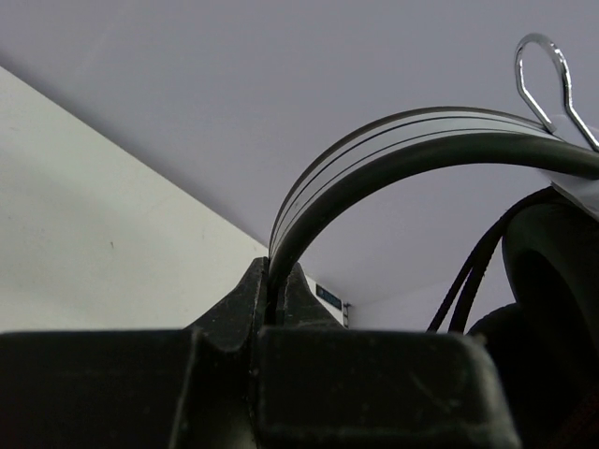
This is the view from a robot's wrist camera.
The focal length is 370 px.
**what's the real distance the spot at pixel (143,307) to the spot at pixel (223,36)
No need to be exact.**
The actual distance between the spot at pixel (143,307) and the spot at pixel (223,36) is close to 38 cm.

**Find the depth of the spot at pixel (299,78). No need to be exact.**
The estimated depth of the spot at pixel (299,78) from the camera is 50 cm.

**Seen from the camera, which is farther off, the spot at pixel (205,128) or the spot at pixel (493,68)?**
Ranking the spot at pixel (205,128) and the spot at pixel (493,68) by depth, the farther comes out as the spot at pixel (205,128).

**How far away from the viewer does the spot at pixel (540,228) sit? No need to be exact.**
Relative to the camera, the spot at pixel (540,228) sits at a depth of 14 cm.

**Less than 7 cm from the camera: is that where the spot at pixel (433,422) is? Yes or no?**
Yes

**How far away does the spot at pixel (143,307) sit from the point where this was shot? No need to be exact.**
The camera depth at the spot at pixel (143,307) is 53 cm.

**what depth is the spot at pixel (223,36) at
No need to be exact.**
From where the picture was taken, the spot at pixel (223,36) is about 46 cm away.

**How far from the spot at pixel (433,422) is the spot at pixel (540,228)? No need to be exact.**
The segment joining the spot at pixel (540,228) and the spot at pixel (433,422) has a length of 14 cm.

